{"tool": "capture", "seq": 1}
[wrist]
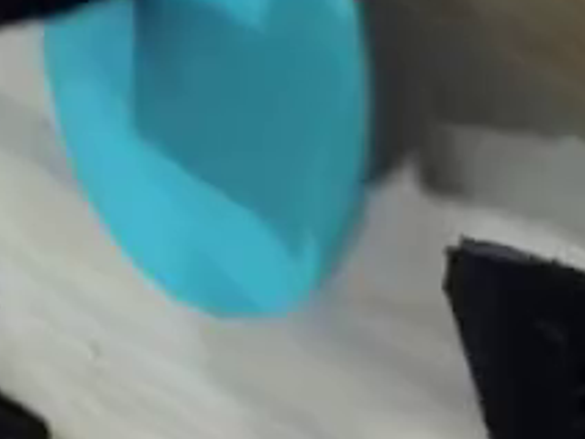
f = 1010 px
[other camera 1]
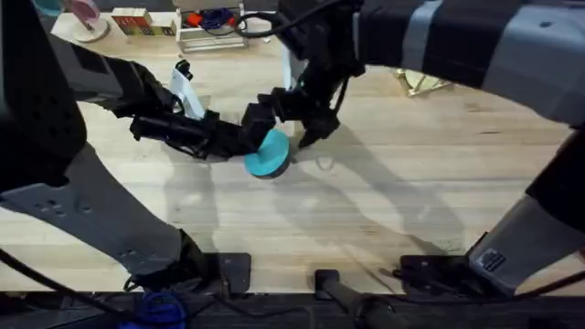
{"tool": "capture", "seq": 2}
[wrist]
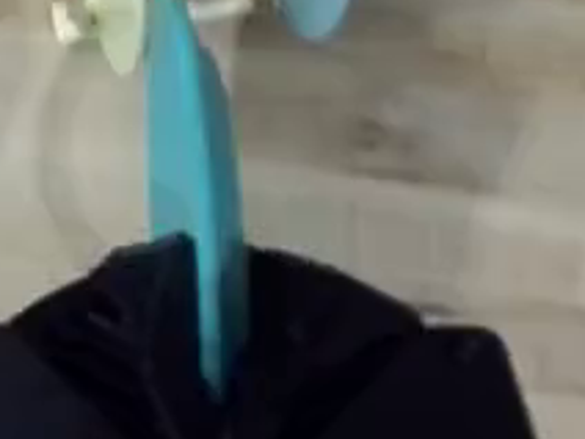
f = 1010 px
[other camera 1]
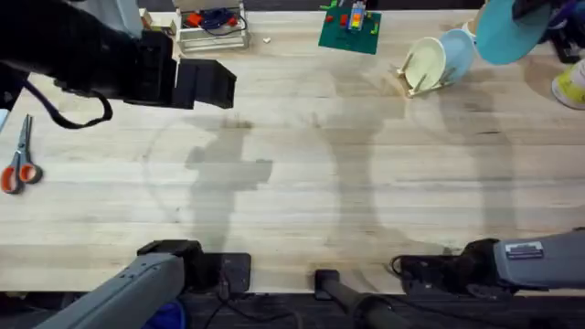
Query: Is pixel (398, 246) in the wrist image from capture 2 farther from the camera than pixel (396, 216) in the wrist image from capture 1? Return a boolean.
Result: True
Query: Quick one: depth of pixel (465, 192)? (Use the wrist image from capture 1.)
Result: Approximately 25.1 cm.
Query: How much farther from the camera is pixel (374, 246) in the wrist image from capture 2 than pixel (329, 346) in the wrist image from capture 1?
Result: 16.5 cm.
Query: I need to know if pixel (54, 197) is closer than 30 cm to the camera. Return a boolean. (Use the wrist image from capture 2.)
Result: False
